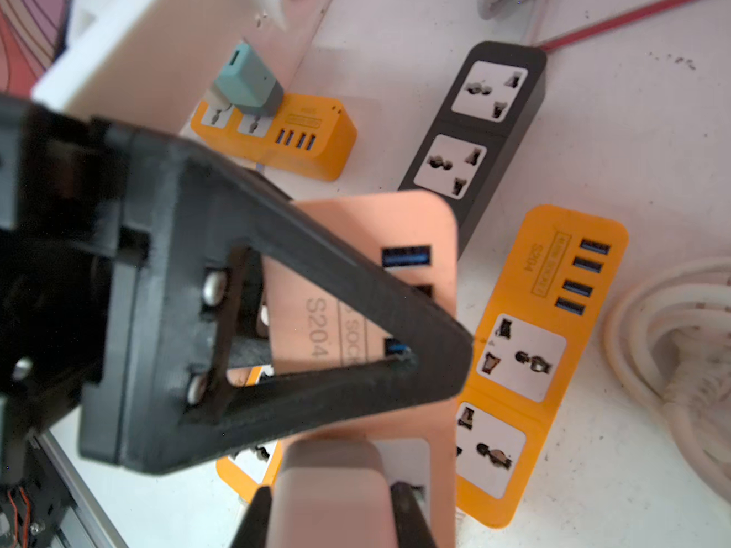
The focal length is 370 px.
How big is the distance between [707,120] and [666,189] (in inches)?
1.68

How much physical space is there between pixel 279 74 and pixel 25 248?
324 mm

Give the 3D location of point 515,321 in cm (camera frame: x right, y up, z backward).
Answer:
(8.0, -2.5, -21.0)

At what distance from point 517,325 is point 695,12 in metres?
0.212

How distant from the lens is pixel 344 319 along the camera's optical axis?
94 millimetres

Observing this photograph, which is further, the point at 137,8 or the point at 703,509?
the point at 703,509

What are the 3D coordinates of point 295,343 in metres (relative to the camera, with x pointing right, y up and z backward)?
(-0.018, -0.017, -0.094)

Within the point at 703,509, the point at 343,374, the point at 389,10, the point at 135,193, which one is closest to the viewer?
the point at 135,193

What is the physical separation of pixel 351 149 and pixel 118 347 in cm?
26.9

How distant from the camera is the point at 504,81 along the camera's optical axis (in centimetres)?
25.0

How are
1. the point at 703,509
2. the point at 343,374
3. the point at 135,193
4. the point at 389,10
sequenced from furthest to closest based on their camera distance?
the point at 389,10 > the point at 703,509 > the point at 343,374 > the point at 135,193

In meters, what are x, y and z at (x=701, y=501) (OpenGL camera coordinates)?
(0.161, -0.103, -0.190)

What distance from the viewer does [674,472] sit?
19.6 centimetres

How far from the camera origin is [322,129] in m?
0.291

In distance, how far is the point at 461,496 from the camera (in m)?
0.196

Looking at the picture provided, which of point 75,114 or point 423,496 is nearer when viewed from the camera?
point 75,114

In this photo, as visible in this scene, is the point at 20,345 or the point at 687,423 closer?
the point at 20,345

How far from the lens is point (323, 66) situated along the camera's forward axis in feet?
1.150

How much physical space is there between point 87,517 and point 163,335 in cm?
38.2

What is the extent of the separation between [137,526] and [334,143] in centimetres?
34.5

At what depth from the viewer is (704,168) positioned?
0.228 m

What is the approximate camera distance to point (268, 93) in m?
0.301

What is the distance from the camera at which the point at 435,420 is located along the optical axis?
10.2 cm
